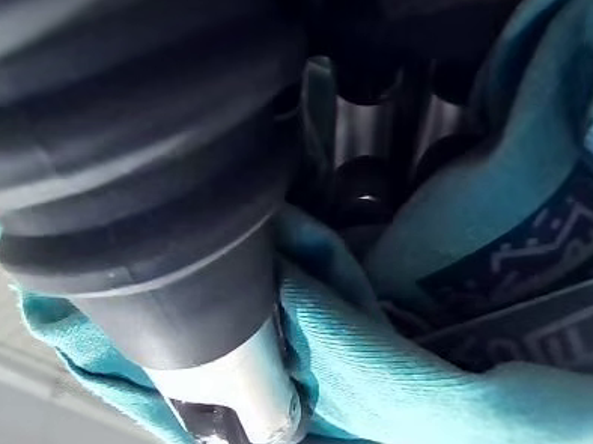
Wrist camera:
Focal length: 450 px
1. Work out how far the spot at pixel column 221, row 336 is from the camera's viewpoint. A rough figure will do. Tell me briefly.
Roughly 6cm.
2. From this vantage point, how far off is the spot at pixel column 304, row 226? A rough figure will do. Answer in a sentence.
It's roughly 7cm from the lens.
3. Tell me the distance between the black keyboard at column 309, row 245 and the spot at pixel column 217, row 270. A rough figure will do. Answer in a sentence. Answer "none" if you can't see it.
none
